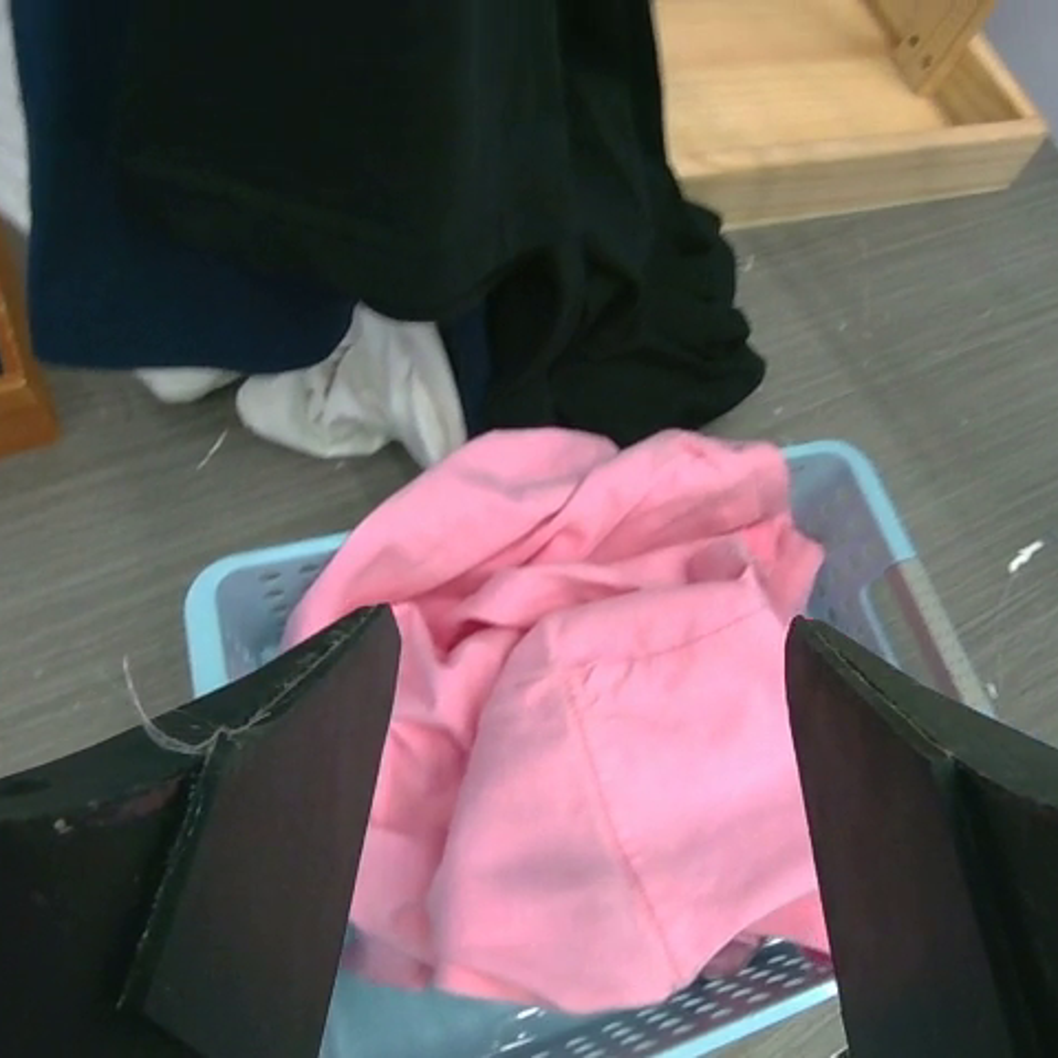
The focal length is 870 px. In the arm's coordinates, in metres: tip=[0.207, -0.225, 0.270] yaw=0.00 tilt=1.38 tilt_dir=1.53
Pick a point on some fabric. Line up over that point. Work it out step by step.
Fabric: at (589, 821)
Going straight down, the gripper lands at: (495, 802)
Offset right in the picture ~ 0.031 m
Offset up in the picture ~ -0.005 m
Picture right, in the arm's axes = (cos(yaw), sin(yaw)) = (cos(0.00), sin(0.00)) = (1.000, 0.000)
Picture up, in the arm's axes = (-sin(yaw), cos(yaw)) = (0.000, 1.000)
Move = offset right * picture right + offset up * picture up = 0.031 * (1.000, 0.000) + (-0.005) * (0.000, 1.000) = (0.031, -0.005) m
Target = tip + move = (0.207, -0.225) + (0.031, -0.005) = (0.238, -0.230) m
Length of the move = sqrt(0.031**2 + (-0.005)**2) = 0.031 m
Lined up already (within 0.02 m)? 0.031 >= 0.02, so no
